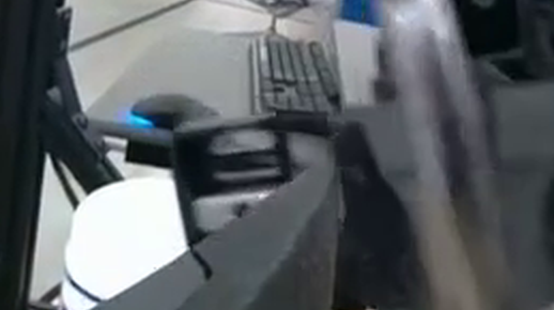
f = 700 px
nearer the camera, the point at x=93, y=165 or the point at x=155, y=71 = The point at x=93, y=165.
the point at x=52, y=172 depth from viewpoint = 53.6 centimetres.
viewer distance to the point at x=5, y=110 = 50.7 centimetres.
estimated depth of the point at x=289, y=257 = 8.0 centimetres.
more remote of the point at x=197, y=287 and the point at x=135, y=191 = The point at x=135, y=191.
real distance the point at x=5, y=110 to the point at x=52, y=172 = 5.7 centimetres.
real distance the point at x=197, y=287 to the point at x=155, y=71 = 108.6 centimetres.
